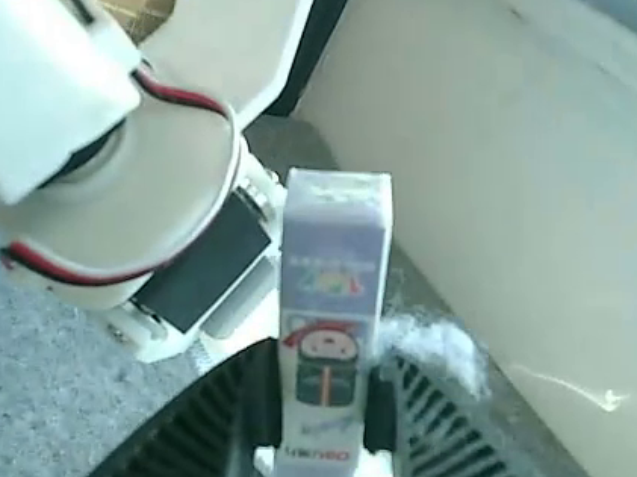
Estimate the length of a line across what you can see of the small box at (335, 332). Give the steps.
True span ≈ 1.6 cm
Edge pixels: (280, 329), (375, 335)
Span in the image = √((375 - 280)² + (335 - 329)²) = 95 px
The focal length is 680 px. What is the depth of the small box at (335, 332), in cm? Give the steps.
Distance from the camera = focal length × true span / span in the image = 680 × 1.6 / 95 = 11.5 cm
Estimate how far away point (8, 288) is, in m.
0.389
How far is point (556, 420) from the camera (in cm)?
53.3
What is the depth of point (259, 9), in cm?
14.1
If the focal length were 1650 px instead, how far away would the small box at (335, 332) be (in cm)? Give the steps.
Distance from the camera = focal length × true span / span in the image = 1650 × 1.6 / 95 = 27.8 cm
